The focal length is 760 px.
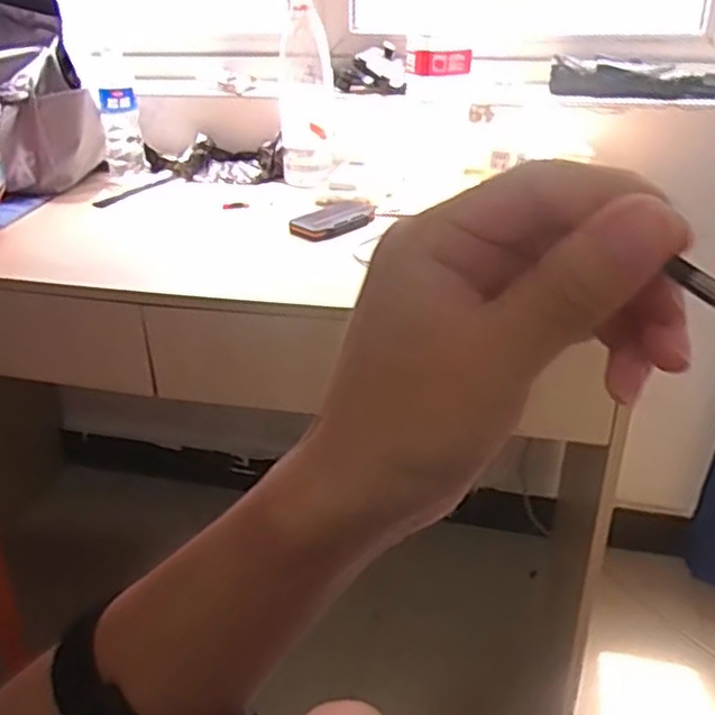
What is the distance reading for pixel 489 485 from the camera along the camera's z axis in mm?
1615

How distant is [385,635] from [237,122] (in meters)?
0.982

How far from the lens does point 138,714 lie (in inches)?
9.97

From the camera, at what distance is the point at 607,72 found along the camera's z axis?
4.106 ft

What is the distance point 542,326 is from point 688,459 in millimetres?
1346

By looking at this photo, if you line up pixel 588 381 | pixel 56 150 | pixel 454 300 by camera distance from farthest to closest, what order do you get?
pixel 56 150, pixel 588 381, pixel 454 300

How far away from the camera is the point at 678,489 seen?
1.432m

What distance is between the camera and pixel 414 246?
0.678 feet

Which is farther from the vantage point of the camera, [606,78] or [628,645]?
[628,645]

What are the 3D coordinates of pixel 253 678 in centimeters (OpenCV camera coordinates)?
(-3.6, 11.0, 26.3)

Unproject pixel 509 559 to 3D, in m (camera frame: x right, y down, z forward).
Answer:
(0.307, 0.411, 1.577)

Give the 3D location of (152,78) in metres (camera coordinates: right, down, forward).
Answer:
(-0.368, -0.500, 1.346)

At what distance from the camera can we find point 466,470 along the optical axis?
207mm

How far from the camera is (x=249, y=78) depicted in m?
1.380

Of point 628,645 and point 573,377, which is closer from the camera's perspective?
point 573,377

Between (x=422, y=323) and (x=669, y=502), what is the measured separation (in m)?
1.387

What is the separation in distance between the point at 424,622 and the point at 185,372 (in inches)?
28.49

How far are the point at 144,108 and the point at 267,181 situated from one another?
27.3 cm

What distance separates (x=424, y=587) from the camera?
59.55 inches

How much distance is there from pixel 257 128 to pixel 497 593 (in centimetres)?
102.3

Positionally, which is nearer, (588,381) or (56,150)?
(588,381)

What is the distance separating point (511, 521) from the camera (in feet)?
5.298

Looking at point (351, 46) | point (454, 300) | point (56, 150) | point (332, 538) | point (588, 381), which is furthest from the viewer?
point (351, 46)
